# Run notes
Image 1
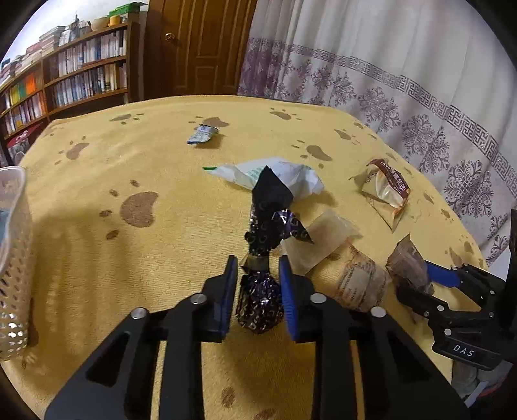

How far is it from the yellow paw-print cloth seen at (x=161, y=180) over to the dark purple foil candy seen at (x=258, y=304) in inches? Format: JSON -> {"result_in": 5.9}
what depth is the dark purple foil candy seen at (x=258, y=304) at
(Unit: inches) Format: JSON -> {"result_in": 4.0}
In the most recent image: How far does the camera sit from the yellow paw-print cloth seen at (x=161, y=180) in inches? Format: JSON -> {"result_in": 7.1}
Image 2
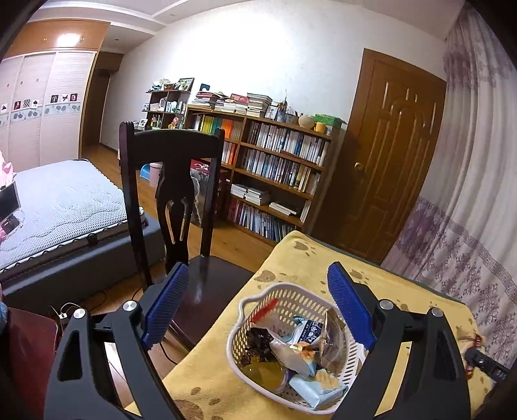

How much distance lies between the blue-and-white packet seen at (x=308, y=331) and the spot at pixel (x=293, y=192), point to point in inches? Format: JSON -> {"result_in": 58.4}
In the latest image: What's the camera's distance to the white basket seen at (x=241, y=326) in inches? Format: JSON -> {"result_in": 7.4}
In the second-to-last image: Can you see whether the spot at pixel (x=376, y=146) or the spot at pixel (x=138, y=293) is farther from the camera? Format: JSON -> {"result": "spot at pixel (x=376, y=146)"}
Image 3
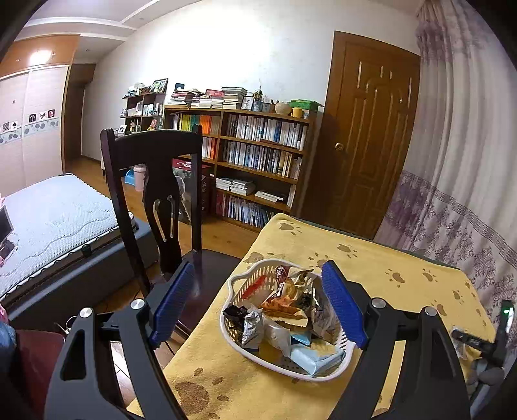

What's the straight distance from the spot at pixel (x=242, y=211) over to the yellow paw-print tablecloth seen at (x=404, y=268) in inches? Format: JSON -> {"result_in": 63.9}
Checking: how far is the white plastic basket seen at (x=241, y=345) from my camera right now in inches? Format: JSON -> {"result_in": 6.7}
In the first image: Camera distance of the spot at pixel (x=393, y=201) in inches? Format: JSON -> {"result_in": 7.7}
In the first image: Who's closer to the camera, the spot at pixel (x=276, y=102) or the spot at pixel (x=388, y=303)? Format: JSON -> {"result": "spot at pixel (x=388, y=303)"}
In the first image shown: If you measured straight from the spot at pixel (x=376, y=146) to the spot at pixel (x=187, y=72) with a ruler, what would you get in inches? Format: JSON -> {"result_in": 58.8}
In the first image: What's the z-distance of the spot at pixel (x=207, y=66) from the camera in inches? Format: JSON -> {"result_in": 47.8}
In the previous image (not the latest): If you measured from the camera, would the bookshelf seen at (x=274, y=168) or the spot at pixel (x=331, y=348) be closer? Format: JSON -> {"result": "spot at pixel (x=331, y=348)"}
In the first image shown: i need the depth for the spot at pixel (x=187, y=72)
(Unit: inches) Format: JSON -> {"result_in": 47.7}
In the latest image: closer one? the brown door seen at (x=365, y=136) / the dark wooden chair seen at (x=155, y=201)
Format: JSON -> {"result": "dark wooden chair"}
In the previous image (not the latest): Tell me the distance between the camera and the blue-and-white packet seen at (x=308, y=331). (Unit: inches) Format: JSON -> {"result_in": 8.7}
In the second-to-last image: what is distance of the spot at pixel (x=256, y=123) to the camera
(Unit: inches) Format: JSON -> {"result_in": 67.2}
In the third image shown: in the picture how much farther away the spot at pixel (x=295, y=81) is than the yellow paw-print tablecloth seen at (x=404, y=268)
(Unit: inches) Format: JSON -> {"result_in": 42.3}
